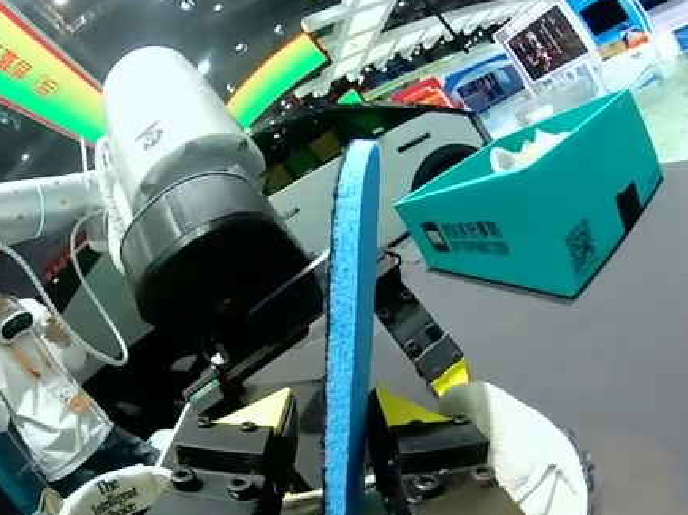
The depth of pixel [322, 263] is 16 centimetres.
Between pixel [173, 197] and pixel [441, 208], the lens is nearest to pixel [173, 197].
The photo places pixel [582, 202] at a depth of 27 centimetres.
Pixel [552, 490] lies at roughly 7 centimetres from the camera.
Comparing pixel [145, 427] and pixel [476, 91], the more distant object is pixel [476, 91].
